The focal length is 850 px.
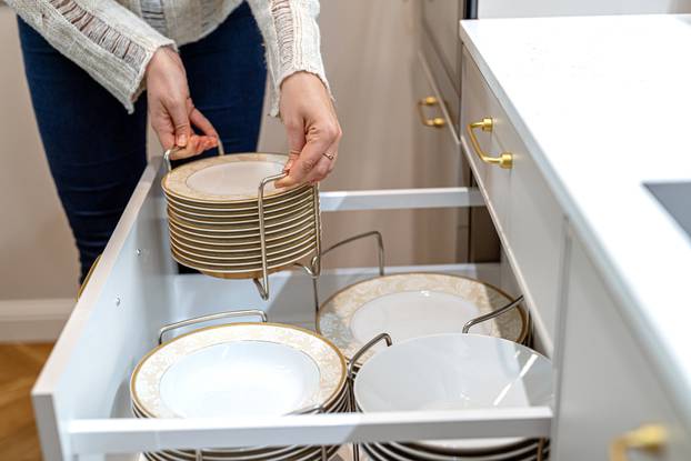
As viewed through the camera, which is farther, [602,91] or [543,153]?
[602,91]

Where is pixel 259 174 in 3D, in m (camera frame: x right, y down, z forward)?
(-0.11, -0.07, 1.13)

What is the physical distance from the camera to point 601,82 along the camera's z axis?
934 mm

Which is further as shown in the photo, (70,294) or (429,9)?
(70,294)

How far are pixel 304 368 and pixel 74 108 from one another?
23.8 inches

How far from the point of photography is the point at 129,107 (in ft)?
3.78

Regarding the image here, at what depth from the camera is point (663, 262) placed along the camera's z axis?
1.75 feet

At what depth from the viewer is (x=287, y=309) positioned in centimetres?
126

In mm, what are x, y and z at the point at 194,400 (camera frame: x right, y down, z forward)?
(-165, 186, 937)

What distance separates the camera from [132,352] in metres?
1.00

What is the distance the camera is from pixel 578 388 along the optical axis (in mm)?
663

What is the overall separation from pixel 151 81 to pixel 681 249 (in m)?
0.76

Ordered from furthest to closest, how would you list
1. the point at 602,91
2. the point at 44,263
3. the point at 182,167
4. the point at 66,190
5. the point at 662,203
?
1. the point at 44,263
2. the point at 66,190
3. the point at 182,167
4. the point at 602,91
5. the point at 662,203

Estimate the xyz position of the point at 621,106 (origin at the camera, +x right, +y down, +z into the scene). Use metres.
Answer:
(0.27, -0.12, 0.85)

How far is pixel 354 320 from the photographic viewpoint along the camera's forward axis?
1.19m

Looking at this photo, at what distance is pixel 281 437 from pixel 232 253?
0.36 m

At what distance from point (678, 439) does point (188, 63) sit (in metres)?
1.06

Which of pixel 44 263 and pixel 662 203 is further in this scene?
pixel 44 263

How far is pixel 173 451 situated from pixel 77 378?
131mm

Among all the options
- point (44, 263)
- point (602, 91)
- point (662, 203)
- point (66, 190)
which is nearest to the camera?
point (662, 203)

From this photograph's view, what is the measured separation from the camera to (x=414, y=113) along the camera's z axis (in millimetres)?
2119

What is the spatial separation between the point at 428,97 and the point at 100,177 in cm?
82

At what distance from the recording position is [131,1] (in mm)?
1189
